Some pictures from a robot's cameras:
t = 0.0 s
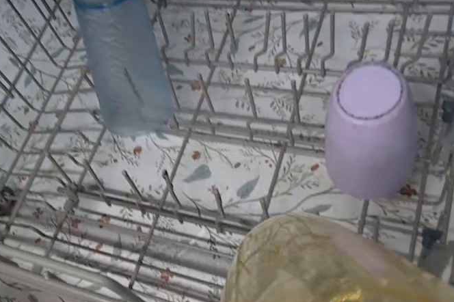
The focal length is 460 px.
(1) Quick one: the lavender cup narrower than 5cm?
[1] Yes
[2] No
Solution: 2
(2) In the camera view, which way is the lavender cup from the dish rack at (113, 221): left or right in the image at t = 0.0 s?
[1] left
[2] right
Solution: 2
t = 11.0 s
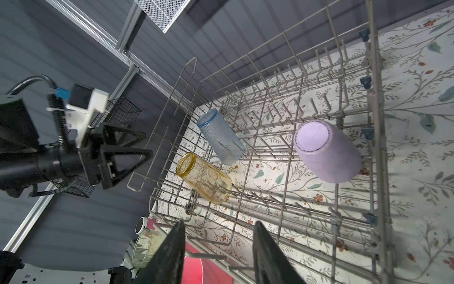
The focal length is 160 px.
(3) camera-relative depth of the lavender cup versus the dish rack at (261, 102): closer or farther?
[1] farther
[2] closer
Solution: 2
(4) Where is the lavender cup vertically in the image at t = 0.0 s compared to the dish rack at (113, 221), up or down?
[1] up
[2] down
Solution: 1
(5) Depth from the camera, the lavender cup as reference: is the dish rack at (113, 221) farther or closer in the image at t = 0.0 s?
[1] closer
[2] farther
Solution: 2
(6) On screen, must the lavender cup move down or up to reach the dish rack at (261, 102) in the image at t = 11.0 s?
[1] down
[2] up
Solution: 2
